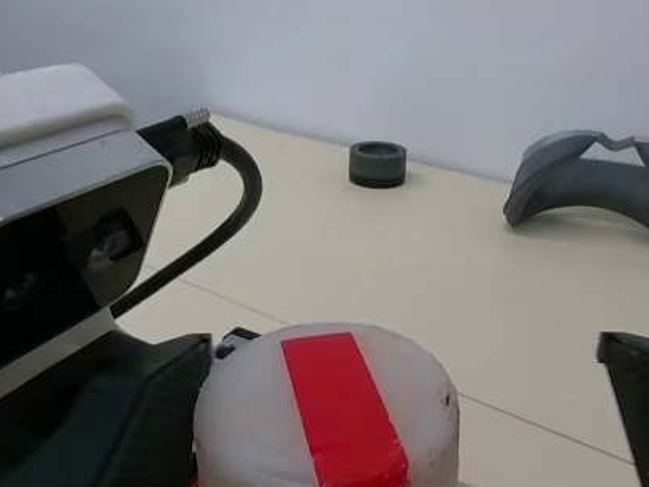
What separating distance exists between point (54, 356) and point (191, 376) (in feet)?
0.188

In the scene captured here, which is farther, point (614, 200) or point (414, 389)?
point (614, 200)

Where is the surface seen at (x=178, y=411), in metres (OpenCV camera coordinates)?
(-0.020, 0.023, 0.086)

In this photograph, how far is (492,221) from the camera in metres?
0.608

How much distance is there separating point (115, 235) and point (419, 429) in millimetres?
66

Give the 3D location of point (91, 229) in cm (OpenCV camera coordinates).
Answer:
(-4.0, -0.2, 11.0)

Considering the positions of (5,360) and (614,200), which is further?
(614,200)

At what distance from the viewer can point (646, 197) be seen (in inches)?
22.43

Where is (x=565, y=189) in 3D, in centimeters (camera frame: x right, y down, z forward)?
(23.0, -5.0, 59.3)

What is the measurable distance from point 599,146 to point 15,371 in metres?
0.580

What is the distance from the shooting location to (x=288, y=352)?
3.90 inches

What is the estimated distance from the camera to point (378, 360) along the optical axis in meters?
0.096

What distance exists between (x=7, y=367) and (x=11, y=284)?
33mm

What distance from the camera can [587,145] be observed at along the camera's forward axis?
1.788 ft

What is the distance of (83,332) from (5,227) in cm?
5.3

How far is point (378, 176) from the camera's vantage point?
27.05 inches

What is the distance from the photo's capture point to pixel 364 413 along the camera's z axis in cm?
8.7

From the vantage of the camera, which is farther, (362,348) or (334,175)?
(334,175)

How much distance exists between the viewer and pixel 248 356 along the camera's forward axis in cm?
10.2

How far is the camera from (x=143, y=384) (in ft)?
0.254
